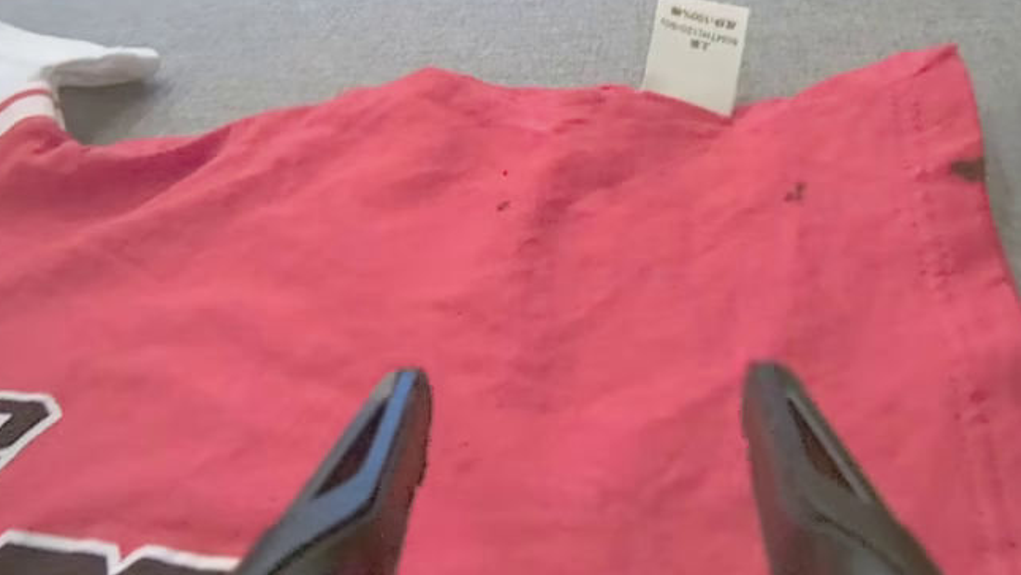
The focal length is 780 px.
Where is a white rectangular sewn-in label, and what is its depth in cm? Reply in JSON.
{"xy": [702, 26], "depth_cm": 21.2}
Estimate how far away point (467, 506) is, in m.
0.156
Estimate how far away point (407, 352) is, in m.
0.180
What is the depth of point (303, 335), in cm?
19.0
